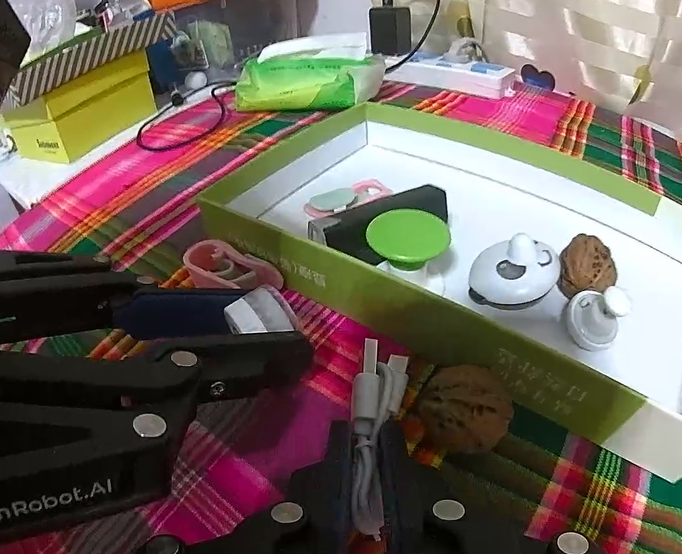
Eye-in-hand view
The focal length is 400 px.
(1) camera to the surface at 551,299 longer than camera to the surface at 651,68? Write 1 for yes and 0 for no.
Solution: 0
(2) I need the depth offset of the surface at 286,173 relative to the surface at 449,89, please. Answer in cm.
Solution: -17.0
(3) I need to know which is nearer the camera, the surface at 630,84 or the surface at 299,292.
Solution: surface at 299,292
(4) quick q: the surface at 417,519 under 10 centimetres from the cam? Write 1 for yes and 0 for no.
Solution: 1
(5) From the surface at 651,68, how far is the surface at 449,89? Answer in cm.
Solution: 25.0
